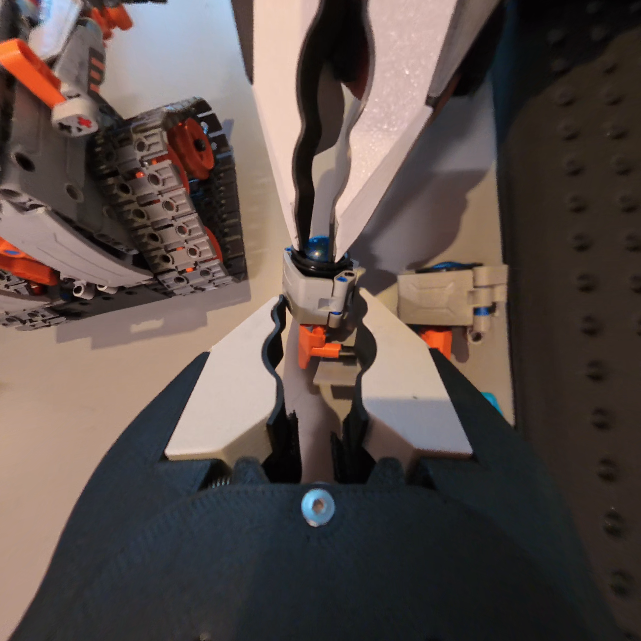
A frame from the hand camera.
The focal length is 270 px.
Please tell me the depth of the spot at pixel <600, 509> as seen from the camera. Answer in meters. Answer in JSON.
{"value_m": 0.118}
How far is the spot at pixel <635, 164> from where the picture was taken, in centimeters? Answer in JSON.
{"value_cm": 14.2}
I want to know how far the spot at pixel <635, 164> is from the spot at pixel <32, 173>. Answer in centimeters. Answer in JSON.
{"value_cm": 27.4}
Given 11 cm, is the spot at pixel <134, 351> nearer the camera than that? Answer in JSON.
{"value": false}
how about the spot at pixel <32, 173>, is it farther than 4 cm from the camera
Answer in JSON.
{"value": true}
